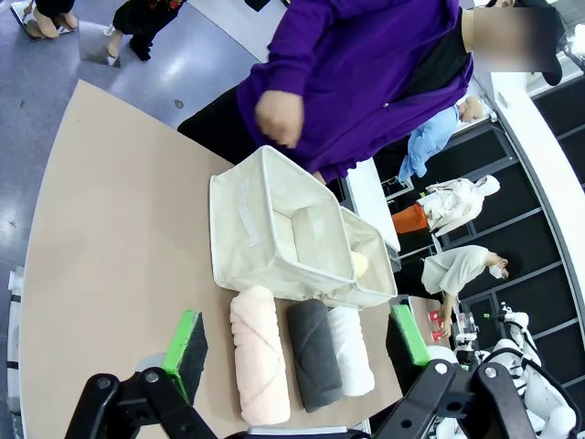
Report the depth value at the point at (545, 134). 354 cm.
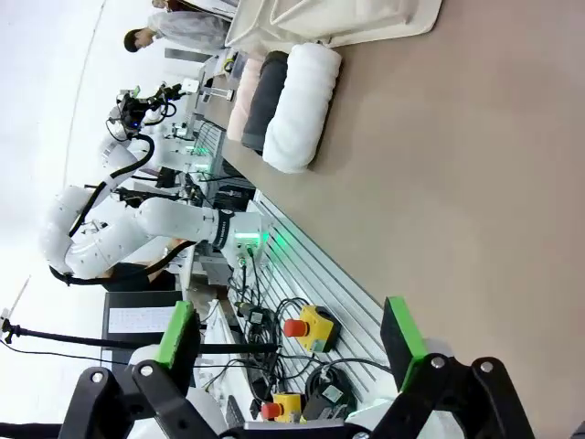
Report the depth value at the point at (382, 286). 37 cm.
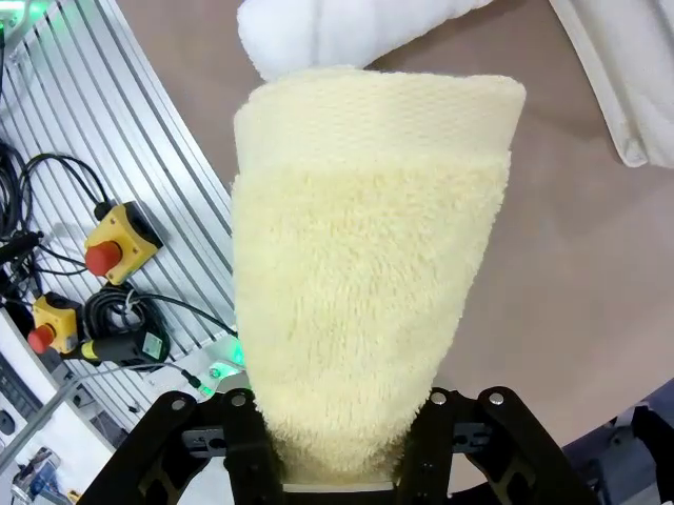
Report the depth value at the point at (133, 41). 39 cm.
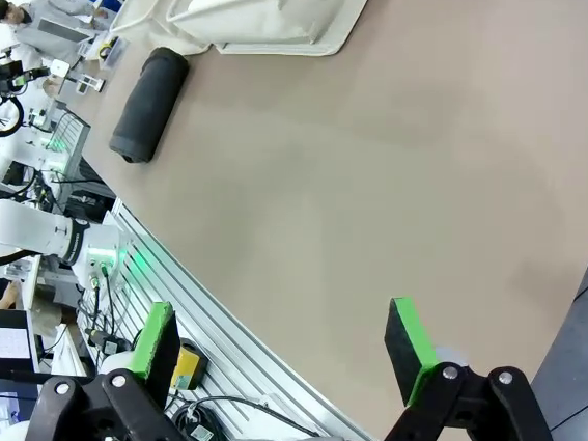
Report the depth value at the point at (249, 225). 44 cm.
